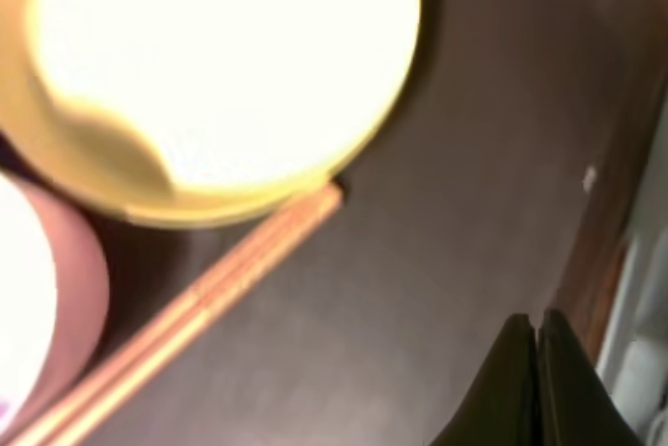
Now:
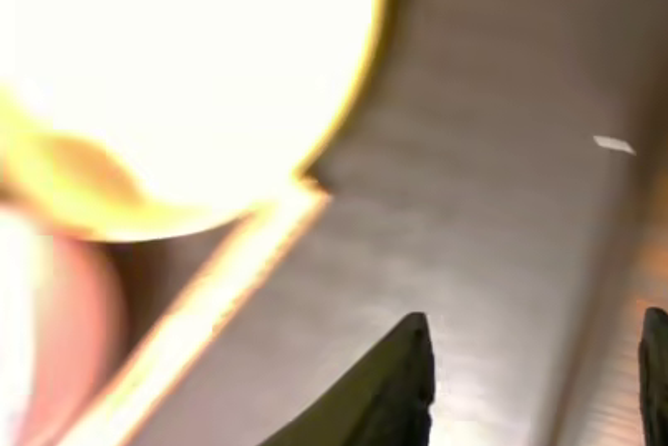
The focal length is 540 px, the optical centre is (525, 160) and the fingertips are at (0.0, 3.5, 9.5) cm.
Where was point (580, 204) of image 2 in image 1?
[559, 232]
